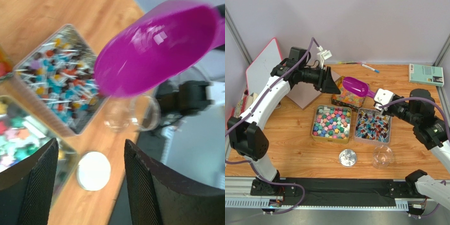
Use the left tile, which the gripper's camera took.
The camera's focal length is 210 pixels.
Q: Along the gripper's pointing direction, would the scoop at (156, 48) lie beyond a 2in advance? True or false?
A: True.
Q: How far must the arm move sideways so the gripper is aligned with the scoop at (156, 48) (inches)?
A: 2.3in right.
